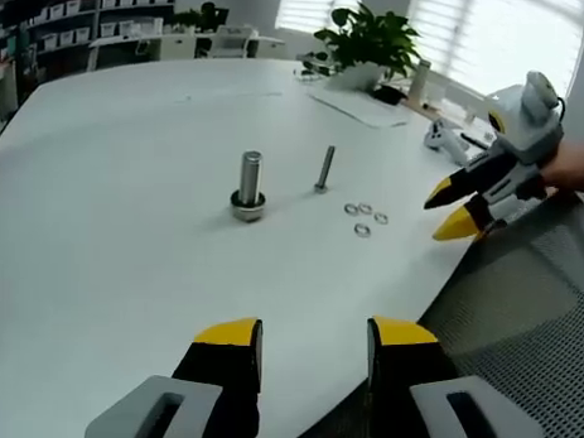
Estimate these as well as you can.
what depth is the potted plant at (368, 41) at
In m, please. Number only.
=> 0.805
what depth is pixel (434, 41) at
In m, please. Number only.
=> 1.920
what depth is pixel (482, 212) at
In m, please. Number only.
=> 0.217
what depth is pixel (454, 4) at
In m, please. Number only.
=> 1.576
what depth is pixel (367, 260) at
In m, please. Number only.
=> 0.258
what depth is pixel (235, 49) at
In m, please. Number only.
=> 2.534
